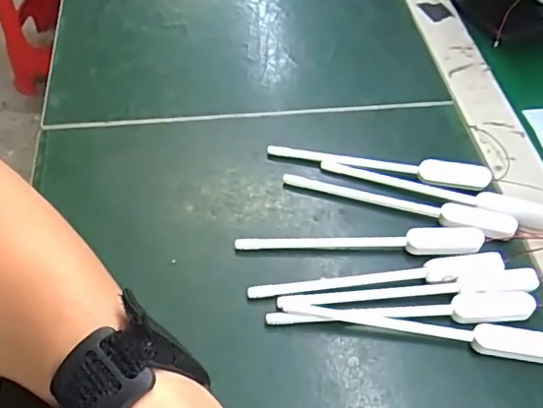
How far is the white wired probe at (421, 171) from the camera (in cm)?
36.1
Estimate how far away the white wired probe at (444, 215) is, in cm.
34.2
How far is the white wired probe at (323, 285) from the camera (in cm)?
30.7
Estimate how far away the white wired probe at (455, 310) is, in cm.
29.8
